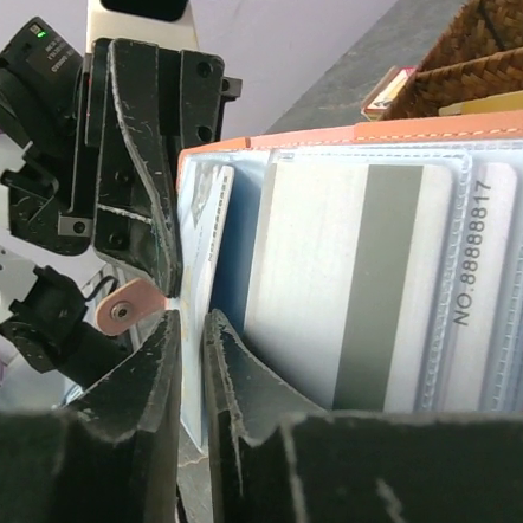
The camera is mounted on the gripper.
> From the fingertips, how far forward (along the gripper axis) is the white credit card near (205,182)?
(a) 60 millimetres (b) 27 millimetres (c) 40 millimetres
c
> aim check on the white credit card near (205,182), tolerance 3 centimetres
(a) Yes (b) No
a
